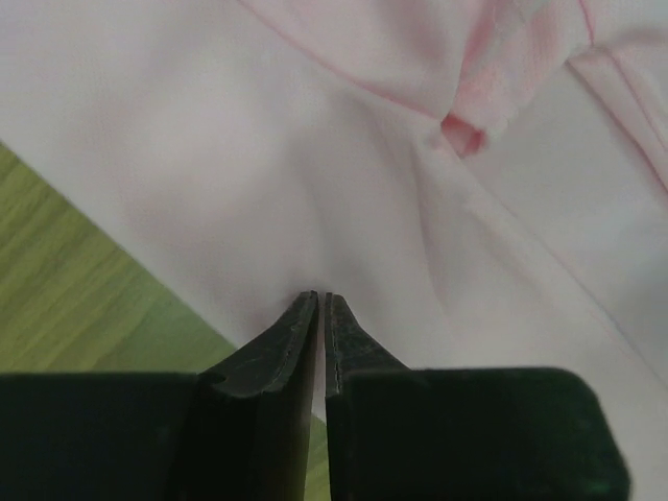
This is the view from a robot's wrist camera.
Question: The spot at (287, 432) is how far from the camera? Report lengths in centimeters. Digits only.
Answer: 6

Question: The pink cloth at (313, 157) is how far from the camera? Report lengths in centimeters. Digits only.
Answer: 14

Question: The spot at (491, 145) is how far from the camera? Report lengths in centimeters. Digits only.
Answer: 14

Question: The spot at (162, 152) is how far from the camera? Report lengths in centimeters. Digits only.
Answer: 14

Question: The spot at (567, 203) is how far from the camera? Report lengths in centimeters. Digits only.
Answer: 15

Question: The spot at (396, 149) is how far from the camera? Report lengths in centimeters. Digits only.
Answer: 14

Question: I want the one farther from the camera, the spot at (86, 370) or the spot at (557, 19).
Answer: spot at (86, 370)

